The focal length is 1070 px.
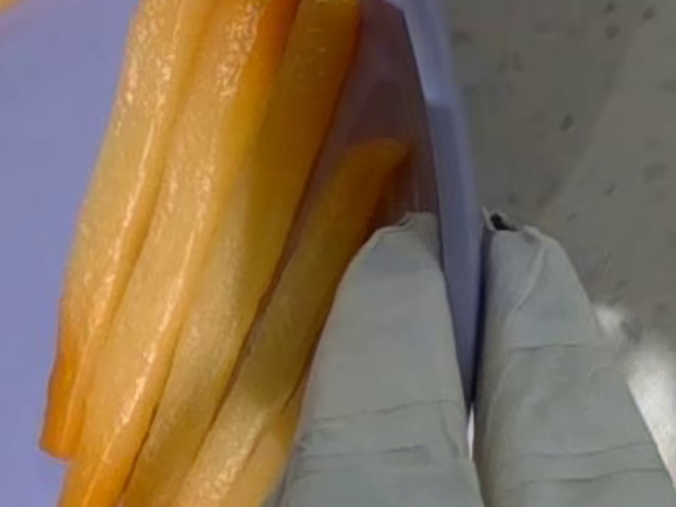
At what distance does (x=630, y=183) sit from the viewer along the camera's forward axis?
167 mm

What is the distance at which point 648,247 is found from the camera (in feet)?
0.554

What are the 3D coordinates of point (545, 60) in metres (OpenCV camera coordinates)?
(0.032, -0.030, 0.168)

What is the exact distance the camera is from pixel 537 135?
172mm

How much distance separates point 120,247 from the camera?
0.554 ft

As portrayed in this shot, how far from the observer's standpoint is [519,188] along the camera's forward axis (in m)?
0.176

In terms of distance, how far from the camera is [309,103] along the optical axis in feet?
0.499

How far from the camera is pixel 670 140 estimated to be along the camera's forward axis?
0.163 meters

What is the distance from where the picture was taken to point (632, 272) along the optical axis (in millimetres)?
171

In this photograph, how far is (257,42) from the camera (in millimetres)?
154
